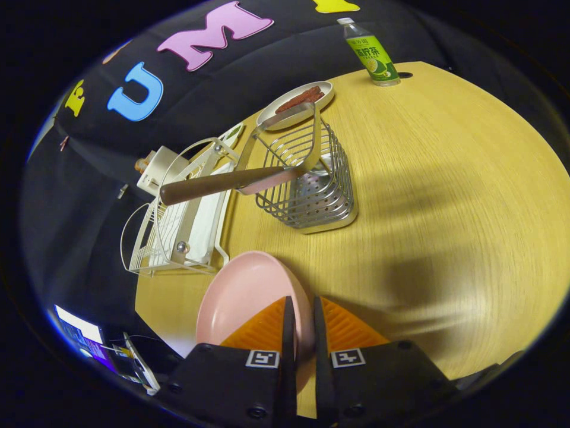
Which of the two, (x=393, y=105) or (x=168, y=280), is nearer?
(x=393, y=105)

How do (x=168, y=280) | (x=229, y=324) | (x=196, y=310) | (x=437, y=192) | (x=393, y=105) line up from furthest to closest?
(x=168, y=280) > (x=196, y=310) > (x=393, y=105) > (x=229, y=324) > (x=437, y=192)

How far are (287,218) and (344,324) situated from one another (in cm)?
12.9

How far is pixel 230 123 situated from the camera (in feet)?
2.208

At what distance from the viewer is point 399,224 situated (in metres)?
0.157

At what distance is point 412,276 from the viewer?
126mm

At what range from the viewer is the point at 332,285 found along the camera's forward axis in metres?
0.167

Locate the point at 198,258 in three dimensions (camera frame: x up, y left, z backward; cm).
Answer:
(-8.9, 15.6, -31.4)

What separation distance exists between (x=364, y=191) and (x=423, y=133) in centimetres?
12.8

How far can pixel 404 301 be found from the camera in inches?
4.70

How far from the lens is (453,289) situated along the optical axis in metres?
0.097

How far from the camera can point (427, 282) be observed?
0.115m

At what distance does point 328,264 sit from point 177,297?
35.1cm

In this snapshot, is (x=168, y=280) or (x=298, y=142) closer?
(x=298, y=142)

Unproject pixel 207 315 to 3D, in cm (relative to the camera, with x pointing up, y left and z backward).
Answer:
(-15.7, 11.1, -21.7)

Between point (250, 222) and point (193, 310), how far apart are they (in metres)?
0.215

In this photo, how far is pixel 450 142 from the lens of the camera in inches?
5.96

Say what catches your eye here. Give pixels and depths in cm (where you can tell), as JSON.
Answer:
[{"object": "pink plate", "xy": [244, 294], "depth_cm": 21.2}, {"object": "small oval dish", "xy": [285, 123]}, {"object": "table", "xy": [443, 196], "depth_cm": 13.9}, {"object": "metal wire basket", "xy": [312, 190]}, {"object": "white wire rack", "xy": [176, 229]}, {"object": "spoon", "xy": [229, 181]}]
